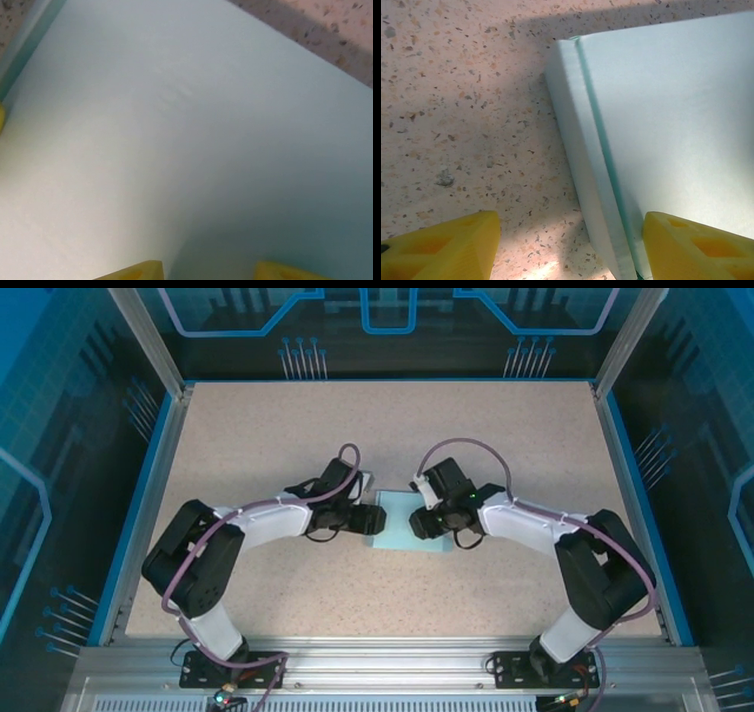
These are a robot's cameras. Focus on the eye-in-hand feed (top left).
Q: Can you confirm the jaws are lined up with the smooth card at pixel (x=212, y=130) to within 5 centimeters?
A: Yep.
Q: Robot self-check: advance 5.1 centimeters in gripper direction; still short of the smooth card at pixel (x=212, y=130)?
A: Nope.
